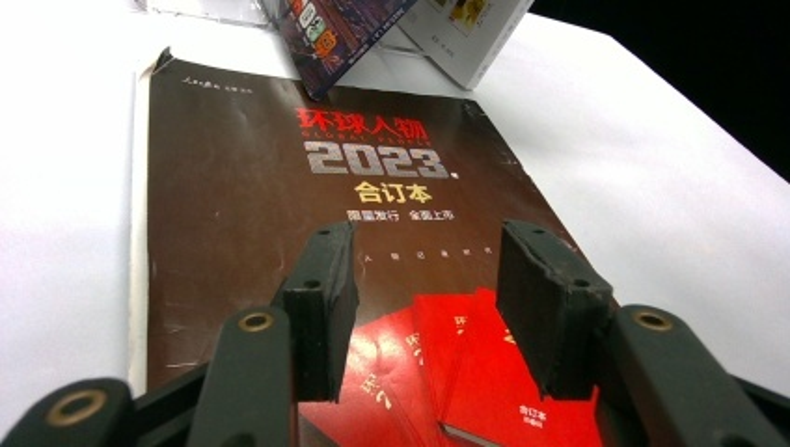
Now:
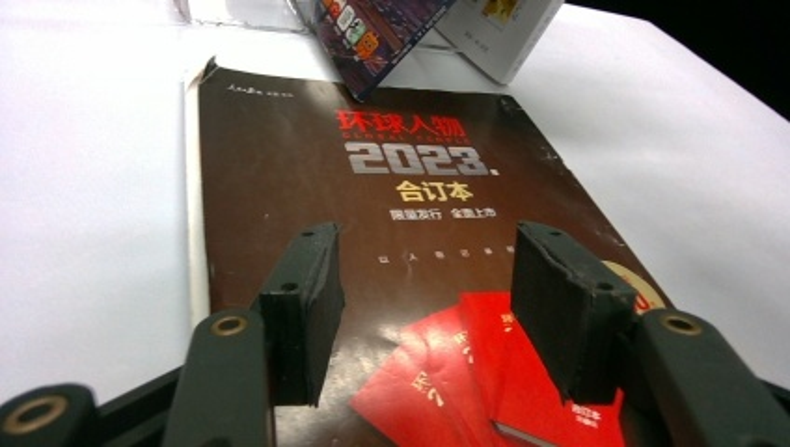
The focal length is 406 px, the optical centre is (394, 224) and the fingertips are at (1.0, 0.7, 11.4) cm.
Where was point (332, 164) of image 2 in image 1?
[290, 163]
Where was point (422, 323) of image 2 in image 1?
[373, 324]
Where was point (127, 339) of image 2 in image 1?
[56, 341]
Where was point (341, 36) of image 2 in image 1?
[302, 33]
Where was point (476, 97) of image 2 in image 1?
[440, 101]
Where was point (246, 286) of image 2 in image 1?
[190, 285]
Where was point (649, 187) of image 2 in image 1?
[604, 194]
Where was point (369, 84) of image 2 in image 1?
[326, 83]
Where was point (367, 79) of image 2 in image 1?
[323, 77]
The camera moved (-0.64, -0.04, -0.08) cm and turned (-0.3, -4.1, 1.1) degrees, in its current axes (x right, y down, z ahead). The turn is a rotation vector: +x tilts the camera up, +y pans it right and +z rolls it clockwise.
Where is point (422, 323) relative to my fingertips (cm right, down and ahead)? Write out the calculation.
In image 1: (373, 324)
Lens distortion: small
With the camera's turn undone = (373, 324) rotated by (0.3, 4.1, -1.1) degrees = (404, 322)
Disparity in x = 404 - 422 = -18 px
Pixels from centre = 404 - 394 = 10 px
Depth = (focal length × move right - pixels from centre × move ahead) / disparity = (406 × (-0.64) - 10 × (-0.08)) / (-18) = (-259.84 - (-0.8)) / (-18) = -259.04 / (-18) = 14.4 cm
Right of the camera = (x - centre x) × depth / focal length = (422 - 394) × 14.4 / 406 = 1.0 cm
Down from the camera = (y - centre y) × depth / focal length = (323 - 224) × 14.4 / 406 = 3.5 cm
Offset = (right, down, depth) - fingertips = (1.0, 3.5, 14.4) - (1.0, 0.7, 11.4) = (0.0, 2.8, 3.0) cm
If I closed now, would that point be between the fingertips? no
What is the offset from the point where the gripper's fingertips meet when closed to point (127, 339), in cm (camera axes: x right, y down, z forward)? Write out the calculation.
In image 1: (56, 341)
Lens distortion: small
With the camera's turn undone = (56, 341) rotated by (0.3, 4.1, -1.1) degrees = (105, 338)
Disparity in x = 105 - 127 = -22 px
Pixels from centre = 105 - 394 = -289 px
Depth = (focal length × move right - pixels from centre × move ahead) / disparity = (406 × (-0.64) - (-289) × (-0.08)) / (-22) = (-259.84 - 23.12) / (-22) = -282.96 / (-22) = 12.9 cm
Right of the camera = (x - centre x) × depth / focal length = (127 - 394) × 12.9 / 406 = -8.5 cm
Down from the camera = (y - centre y) × depth / focal length = (339 - 224) × 12.9 / 406 = 3.7 cm
Offset = (right, down, depth) - fingertips = (-8.5, 3.7, 12.9) - (1.0, 0.7, 11.4) = (-9.5, 3.0, 1.5) cm
If I closed now, would that point be between the fingertips? no
